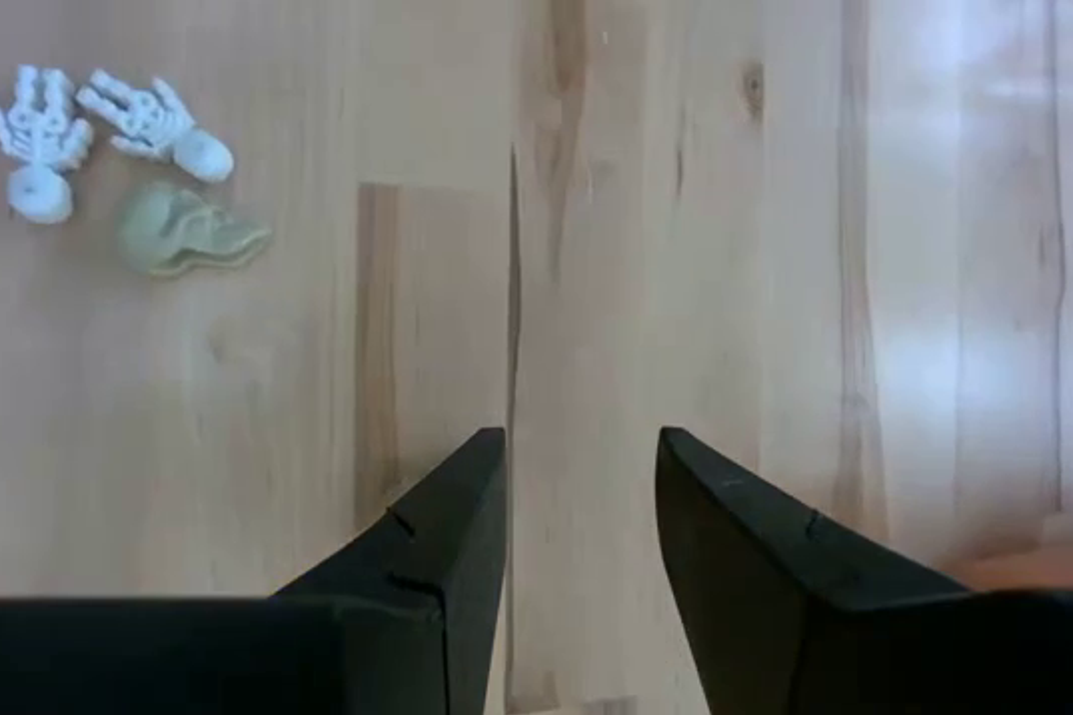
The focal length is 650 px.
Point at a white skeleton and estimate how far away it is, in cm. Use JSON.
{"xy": [152, 120], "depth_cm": 15.5}
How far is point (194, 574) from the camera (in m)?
0.17
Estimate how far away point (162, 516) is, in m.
0.16
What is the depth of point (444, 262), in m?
0.19
